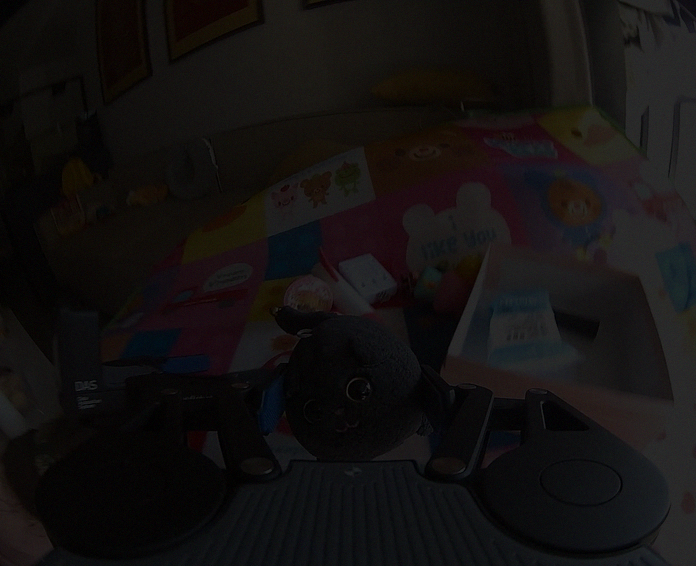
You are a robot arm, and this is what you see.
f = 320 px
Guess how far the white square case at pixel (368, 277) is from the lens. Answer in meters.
0.407 m
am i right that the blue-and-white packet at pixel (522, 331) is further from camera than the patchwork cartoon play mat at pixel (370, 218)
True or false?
false
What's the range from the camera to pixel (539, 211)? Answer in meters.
0.381 m
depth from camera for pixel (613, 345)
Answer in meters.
0.271 m
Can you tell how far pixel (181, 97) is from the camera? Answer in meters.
1.389 m
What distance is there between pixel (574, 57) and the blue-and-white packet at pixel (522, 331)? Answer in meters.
0.624 m
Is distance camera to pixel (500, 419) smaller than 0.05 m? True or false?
false
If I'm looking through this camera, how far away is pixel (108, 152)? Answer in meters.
1.826 m
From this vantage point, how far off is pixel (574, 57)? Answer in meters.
0.412 m
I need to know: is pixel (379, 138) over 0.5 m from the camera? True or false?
true
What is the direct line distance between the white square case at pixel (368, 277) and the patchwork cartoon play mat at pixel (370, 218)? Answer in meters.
0.116 m
